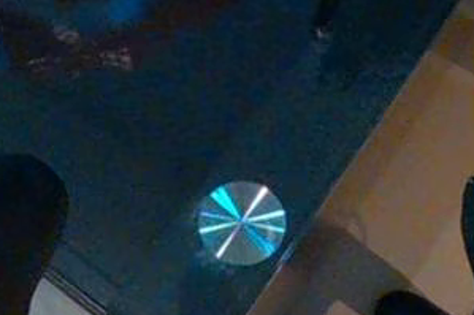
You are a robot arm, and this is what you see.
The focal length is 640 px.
Query: width check, the silver disc @ (243, 220) vs 2 inches: is it wider
Result: Nope
